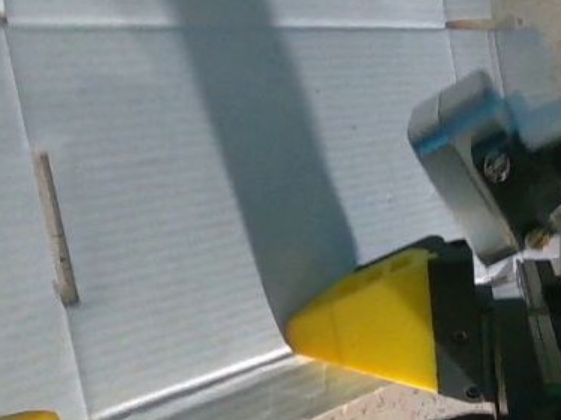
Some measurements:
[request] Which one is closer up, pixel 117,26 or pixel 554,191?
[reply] The nearer one is pixel 554,191.
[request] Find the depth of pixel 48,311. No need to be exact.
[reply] About 19 cm.
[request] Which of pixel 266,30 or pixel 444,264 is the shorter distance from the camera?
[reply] Pretty sure it's pixel 444,264.
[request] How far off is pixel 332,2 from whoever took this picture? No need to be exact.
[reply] 26 cm or so.
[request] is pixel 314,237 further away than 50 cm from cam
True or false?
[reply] False
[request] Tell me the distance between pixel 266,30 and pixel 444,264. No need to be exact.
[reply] roughly 12 cm
